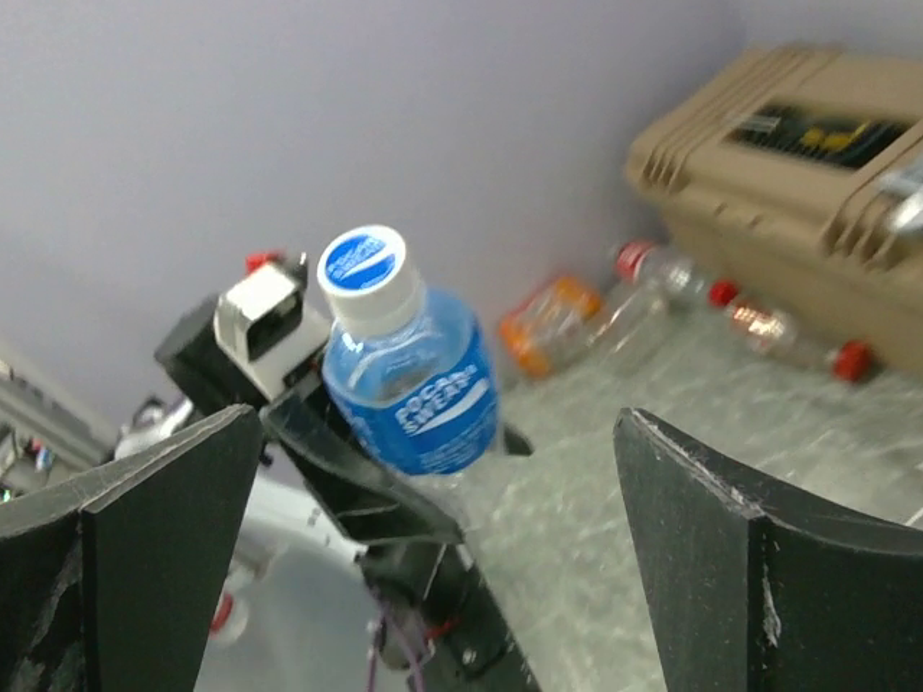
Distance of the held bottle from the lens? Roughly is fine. 22 centimeters
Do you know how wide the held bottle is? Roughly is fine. 6 centimeters
